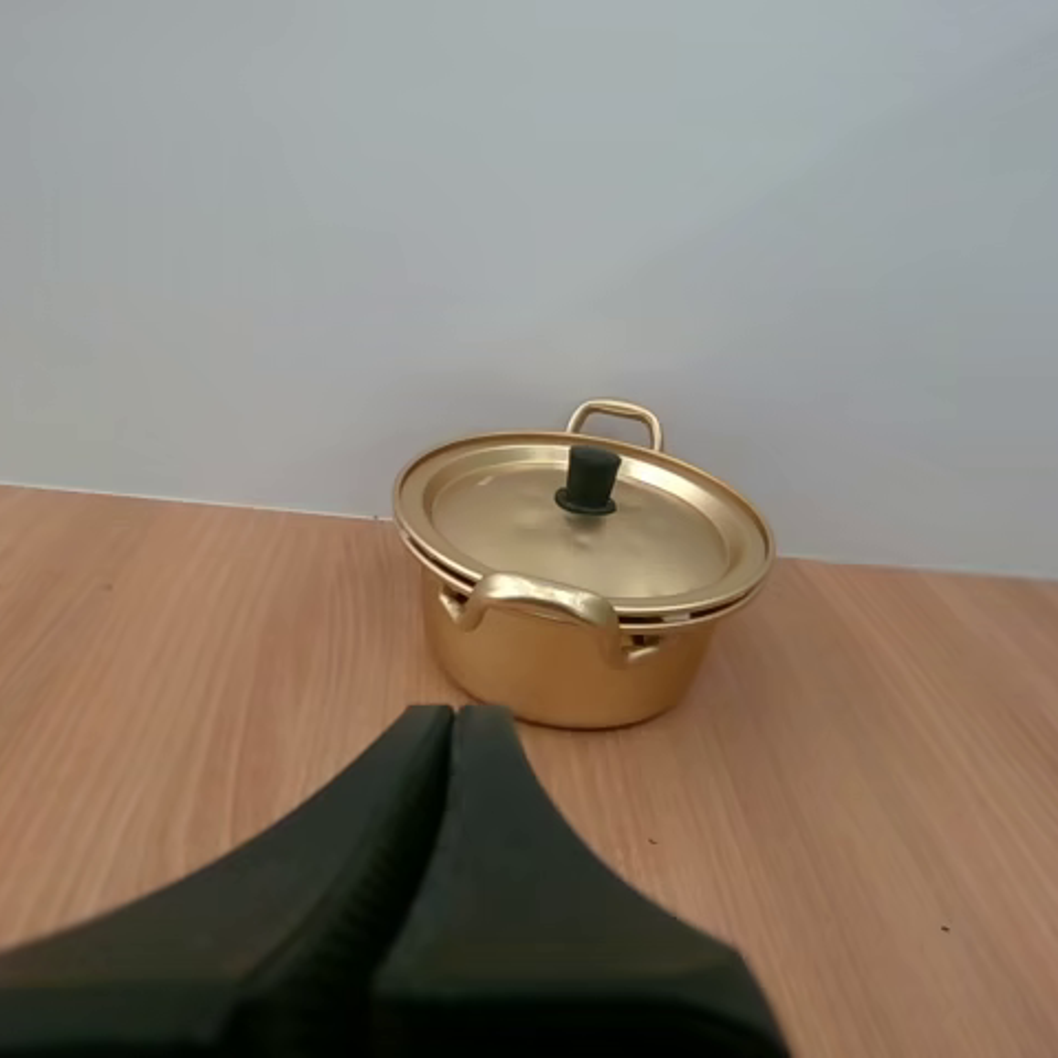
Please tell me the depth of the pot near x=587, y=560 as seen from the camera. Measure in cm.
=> around 34.2 cm
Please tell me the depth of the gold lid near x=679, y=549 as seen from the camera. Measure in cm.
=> around 36.5 cm
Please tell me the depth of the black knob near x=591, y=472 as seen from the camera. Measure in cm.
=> around 36.9 cm
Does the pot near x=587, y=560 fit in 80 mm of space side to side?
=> nope
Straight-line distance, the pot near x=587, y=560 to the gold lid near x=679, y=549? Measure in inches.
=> around 1.8 in
